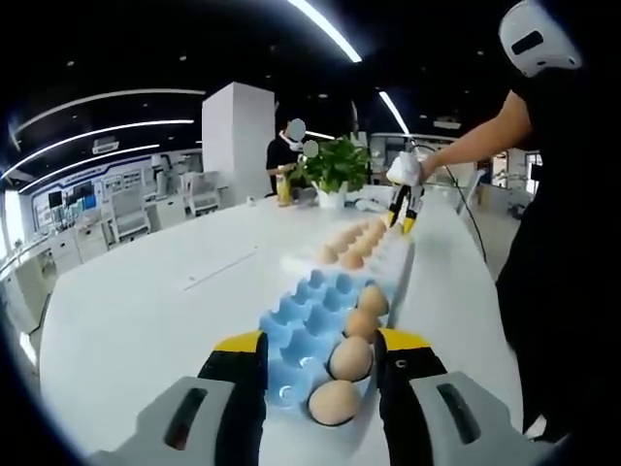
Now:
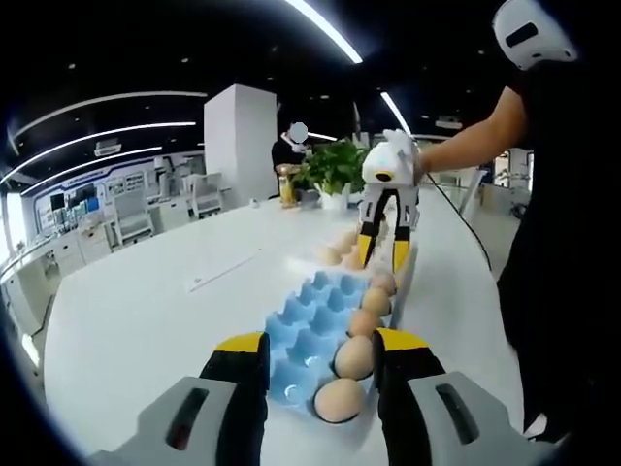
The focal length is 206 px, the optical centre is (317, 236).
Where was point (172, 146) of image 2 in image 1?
[169, 143]
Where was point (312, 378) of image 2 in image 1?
[307, 379]
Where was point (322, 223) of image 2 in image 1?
[319, 222]
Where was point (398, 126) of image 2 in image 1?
[396, 126]
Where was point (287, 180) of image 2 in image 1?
[284, 178]
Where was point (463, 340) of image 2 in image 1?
[461, 340]
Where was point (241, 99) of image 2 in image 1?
[239, 97]
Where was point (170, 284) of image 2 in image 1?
[165, 283]
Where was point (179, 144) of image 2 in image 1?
[177, 141]
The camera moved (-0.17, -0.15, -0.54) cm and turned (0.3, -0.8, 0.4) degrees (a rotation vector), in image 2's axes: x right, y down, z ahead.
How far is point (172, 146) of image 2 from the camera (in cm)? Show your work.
Same point in image 1: (169, 143)
Lens distortion: too large to triangulate
Depth ~ 410.9 cm
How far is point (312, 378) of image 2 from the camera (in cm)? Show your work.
Same point in image 1: (307, 379)
Lens distortion: too large to triangulate
Depth ~ 16.0 cm
